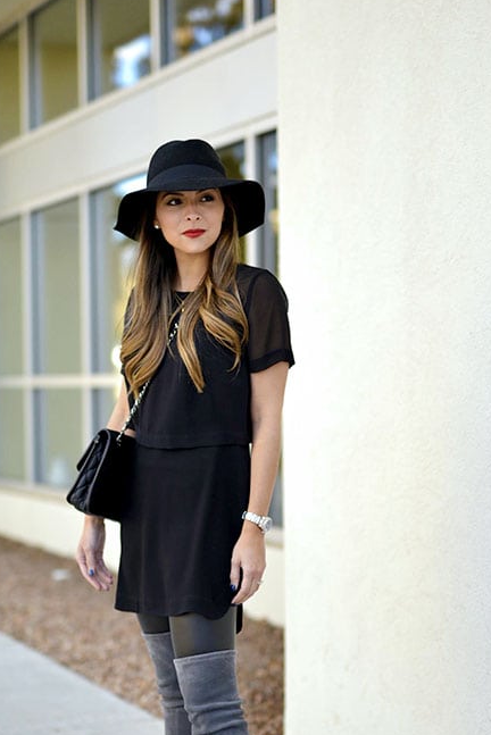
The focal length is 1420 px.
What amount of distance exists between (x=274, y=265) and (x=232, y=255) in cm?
421

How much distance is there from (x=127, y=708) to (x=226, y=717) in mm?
2827

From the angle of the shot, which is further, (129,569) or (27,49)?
(27,49)

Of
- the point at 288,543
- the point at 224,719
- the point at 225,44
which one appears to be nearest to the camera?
the point at 224,719

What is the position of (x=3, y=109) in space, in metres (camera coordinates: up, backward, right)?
(2.16, -12.00, -2.03)

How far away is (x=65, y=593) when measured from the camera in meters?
9.02

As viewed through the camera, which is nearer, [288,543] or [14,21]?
[288,543]

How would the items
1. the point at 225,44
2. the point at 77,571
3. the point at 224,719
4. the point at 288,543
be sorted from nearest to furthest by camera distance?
the point at 224,719 < the point at 288,543 < the point at 225,44 < the point at 77,571

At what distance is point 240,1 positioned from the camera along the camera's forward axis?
8.16m

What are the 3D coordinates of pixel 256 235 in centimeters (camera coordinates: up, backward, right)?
(71, -775, 6)

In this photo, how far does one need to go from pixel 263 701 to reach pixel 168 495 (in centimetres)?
288

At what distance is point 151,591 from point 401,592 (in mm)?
1149

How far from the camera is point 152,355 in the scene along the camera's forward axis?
3494mm

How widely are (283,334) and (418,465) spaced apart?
0.98 meters

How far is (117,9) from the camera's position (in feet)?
32.5

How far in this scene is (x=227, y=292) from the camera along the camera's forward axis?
3.46 meters

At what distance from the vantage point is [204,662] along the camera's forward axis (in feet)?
11.0

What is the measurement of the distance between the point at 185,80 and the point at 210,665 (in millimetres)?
5831

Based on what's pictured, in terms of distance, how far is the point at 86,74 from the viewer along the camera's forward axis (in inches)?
403

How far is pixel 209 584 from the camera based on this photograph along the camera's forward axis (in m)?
3.36

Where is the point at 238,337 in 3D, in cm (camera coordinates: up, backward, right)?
(7, -342, -2)

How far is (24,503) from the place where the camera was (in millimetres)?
11324

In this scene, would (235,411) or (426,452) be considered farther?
(426,452)
